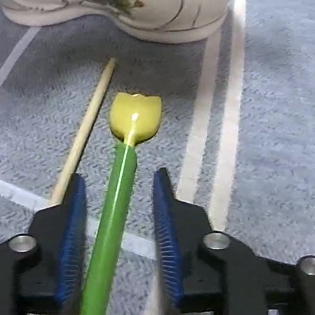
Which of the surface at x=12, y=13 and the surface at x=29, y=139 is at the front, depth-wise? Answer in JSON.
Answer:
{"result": "surface at x=29, y=139"}
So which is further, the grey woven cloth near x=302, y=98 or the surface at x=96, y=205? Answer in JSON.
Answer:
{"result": "grey woven cloth near x=302, y=98"}
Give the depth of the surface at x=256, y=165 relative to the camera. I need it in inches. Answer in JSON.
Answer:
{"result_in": 5.6}
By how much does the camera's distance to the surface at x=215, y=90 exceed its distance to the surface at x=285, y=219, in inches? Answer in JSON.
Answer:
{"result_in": 1.3}
